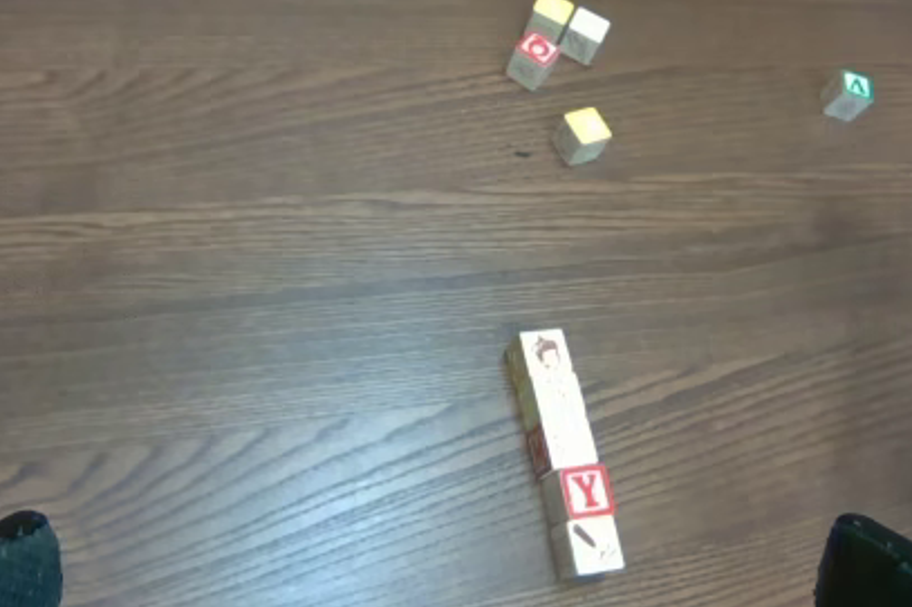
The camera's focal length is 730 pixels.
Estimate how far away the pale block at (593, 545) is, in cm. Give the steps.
Actual size ≈ 3.9 cm
Edge pixels: (553, 554), (619, 541)
Size in pixels = √((619 - 553)² + (554 - 541)²) = 67 px
Distance = focal length · actual size / size in pixels = 730 · 3.9 / 67 = 42.5 cm
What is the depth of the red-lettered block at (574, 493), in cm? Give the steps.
Actual size ≈ 3.9 cm
Edge pixels: (545, 499), (609, 488)
Size in pixels = √((609 - 545)² + (499 - 488)²) = 65 px
Distance = focal length · actual size / size in pixels = 730 · 3.9 / 65 = 43.8 cm
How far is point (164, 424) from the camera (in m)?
0.425
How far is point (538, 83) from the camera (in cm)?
60.1
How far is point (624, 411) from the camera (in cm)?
49.6
